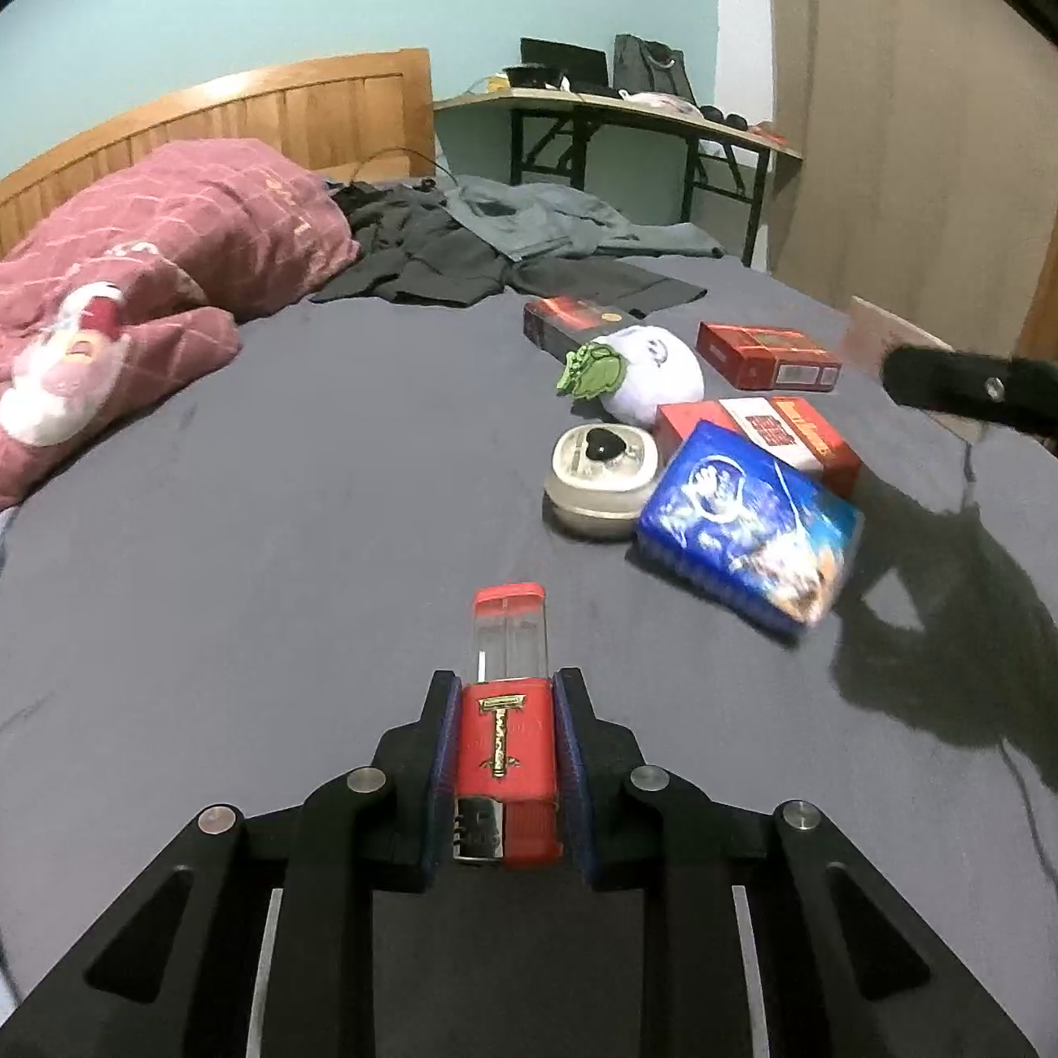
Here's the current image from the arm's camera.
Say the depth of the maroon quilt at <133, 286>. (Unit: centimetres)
Approx. 23.3 centimetres
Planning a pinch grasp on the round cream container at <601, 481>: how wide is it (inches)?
Approx. 1.6 inches
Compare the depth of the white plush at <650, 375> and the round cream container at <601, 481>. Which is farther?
The white plush
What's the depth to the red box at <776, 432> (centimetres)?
Approx. 20.7 centimetres
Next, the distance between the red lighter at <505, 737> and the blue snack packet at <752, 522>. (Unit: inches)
Approx. 4.8 inches
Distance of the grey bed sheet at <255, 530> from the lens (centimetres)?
Approx. 20.1 centimetres
